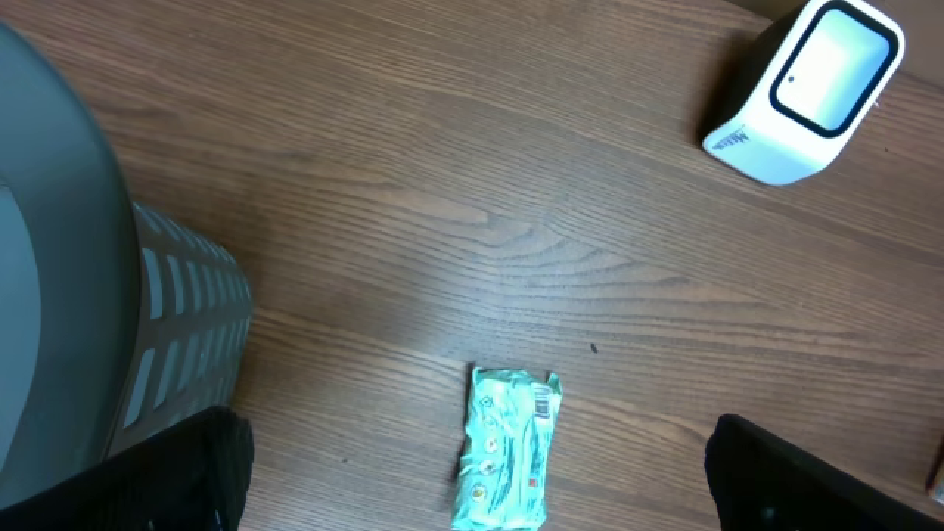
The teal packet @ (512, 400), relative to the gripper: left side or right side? Right
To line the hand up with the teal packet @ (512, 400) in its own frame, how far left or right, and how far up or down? 3.0 cm to the right / 18.4 cm down
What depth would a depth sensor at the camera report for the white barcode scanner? 35.7 cm
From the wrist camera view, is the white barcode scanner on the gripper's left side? No
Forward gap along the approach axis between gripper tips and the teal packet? 21.7 cm
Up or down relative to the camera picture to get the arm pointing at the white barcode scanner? Up
